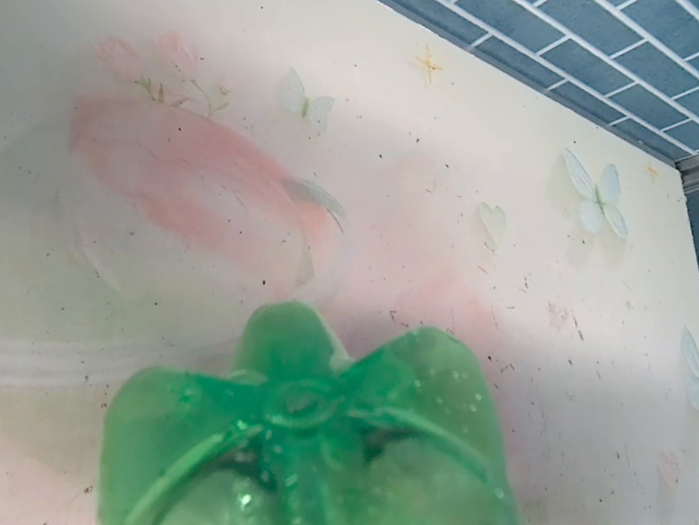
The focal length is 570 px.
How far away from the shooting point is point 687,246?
28.82 inches

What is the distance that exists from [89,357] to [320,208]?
17.0 cm

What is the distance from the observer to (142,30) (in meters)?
0.32

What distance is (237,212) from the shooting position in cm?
33.7

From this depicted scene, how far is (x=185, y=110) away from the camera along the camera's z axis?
1.075ft

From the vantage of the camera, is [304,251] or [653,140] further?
[653,140]

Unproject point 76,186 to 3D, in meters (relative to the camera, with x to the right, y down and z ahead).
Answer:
(-0.142, -0.036, 0.279)

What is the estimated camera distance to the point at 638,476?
1.800ft

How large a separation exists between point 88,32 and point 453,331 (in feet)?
1.01

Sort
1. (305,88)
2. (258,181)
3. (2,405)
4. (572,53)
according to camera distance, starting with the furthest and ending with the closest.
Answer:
1. (572,53)
2. (305,88)
3. (258,181)
4. (2,405)

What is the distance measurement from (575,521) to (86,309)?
15.91 inches

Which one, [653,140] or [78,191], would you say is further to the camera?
[653,140]

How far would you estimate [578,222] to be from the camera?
1.917 ft

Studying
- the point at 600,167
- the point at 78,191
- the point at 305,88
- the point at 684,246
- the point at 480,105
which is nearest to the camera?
the point at 78,191

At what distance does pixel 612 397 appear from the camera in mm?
550

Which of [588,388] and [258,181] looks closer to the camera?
[258,181]

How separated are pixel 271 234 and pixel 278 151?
0.05 m

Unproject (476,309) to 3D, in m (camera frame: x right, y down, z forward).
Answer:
(0.096, 0.034, 0.455)

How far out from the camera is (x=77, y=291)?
10.61 inches

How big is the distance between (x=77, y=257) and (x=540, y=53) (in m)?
0.49

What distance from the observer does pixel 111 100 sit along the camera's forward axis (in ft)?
0.98

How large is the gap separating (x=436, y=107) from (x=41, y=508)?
38.2 cm

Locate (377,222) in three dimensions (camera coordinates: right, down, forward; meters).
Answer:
(0.017, -0.026, 0.408)
